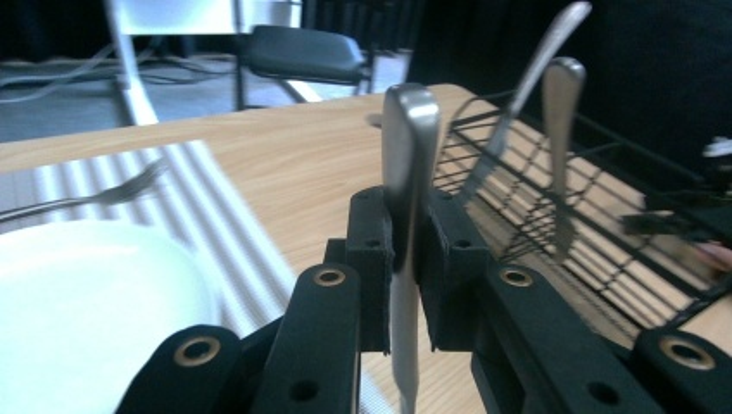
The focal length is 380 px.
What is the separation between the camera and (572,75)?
0.159 metres

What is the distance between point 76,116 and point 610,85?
77.82 inches

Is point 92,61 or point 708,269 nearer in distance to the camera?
point 708,269

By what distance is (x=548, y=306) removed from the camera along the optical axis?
0.212 ft

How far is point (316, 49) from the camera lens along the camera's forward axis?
1230 millimetres

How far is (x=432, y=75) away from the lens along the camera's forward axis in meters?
1.539

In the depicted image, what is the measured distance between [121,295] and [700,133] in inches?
54.74

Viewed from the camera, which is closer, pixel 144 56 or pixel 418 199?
pixel 418 199

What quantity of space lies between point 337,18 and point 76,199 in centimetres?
219.9

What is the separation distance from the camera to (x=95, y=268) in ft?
0.913

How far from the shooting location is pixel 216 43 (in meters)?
2.083

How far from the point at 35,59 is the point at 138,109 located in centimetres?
62.4

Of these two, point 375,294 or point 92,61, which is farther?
point 92,61

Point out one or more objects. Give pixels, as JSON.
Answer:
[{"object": "knife", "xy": [406, 173]}]

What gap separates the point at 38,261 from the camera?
0.889ft

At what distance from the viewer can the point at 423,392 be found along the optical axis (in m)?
0.258

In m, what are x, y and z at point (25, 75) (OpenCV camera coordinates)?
(-1.501, -0.584, 1.639)

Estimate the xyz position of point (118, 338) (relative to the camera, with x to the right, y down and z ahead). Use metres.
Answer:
(-0.162, 0.086, 0.244)
